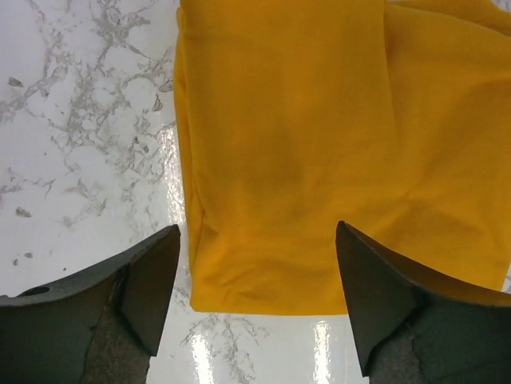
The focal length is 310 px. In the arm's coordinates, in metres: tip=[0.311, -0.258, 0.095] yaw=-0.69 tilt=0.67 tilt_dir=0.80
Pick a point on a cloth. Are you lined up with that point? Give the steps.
Cloth: pixel (325, 112)
Going straight down, the gripper lands at: (251, 203)
Error right in the picture ~ 0.045 m
Error up in the picture ~ 0.057 m
Picture right, in the arm's axes = (cos(yaw), sin(yaw)) = (cos(-0.69), sin(-0.69)) = (0.771, -0.637)
Picture up, in the arm's axes = (-sin(yaw), cos(yaw)) = (0.637, 0.771)
Move = error right * picture right + error up * picture up = 0.045 * (0.771, -0.637) + 0.057 * (0.637, 0.771) = (0.071, 0.015) m
Target = tip + move = (0.311, -0.258) + (0.071, 0.015) = (0.382, -0.243) m
Length of the move = sqrt(0.071**2 + 0.015**2) = 0.073 m
Lined up (within 0.02 m)? 0.073 >= 0.02, so no
